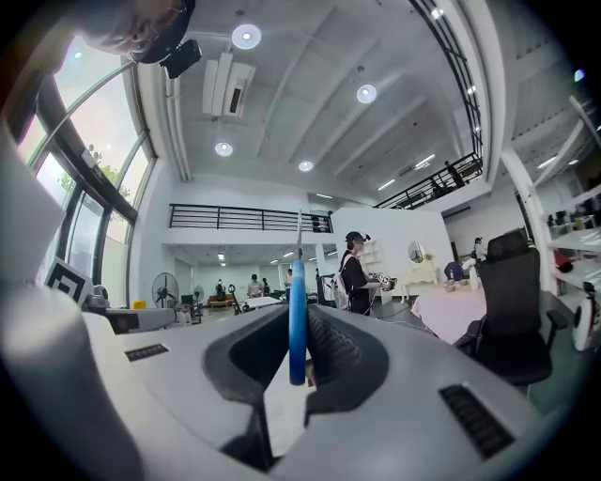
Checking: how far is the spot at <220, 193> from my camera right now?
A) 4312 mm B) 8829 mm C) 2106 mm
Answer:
A
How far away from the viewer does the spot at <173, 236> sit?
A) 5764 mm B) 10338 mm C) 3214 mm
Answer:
C
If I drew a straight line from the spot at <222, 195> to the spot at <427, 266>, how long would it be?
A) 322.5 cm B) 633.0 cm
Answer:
B
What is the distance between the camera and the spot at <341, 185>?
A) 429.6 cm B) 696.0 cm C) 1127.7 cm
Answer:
B
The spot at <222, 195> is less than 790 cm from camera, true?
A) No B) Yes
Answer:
B
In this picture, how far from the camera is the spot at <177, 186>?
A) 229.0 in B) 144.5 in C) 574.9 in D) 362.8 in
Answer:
B
